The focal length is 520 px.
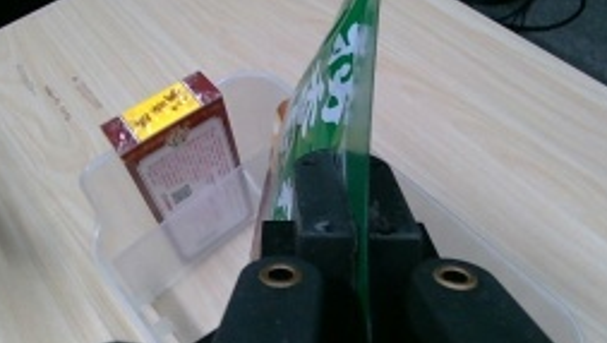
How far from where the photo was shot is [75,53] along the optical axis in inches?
18.53

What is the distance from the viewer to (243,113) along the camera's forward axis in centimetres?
32.9

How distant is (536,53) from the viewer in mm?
435

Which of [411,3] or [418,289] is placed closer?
[418,289]

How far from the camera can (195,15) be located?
1.615 feet

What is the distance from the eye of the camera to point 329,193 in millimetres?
91

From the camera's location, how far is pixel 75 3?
514 millimetres

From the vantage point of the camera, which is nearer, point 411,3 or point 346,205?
point 346,205

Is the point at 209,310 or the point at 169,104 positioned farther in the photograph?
the point at 209,310

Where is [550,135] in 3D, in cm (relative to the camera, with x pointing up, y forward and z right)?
(2.7, 38.8, 18.1)

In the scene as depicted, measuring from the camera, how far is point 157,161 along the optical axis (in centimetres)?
26.4

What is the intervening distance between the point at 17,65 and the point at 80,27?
0.07 metres

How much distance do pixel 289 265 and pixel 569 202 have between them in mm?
337

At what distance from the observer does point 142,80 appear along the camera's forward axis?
44.6 cm

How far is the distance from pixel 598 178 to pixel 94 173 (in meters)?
0.33

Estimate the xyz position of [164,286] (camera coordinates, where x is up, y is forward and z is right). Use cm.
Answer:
(-7.3, 33.1, -8.9)

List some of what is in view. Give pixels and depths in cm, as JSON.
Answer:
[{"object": "bin", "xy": [137, 267], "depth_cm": 30.0}]

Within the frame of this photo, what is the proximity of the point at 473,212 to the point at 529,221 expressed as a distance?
0.04m
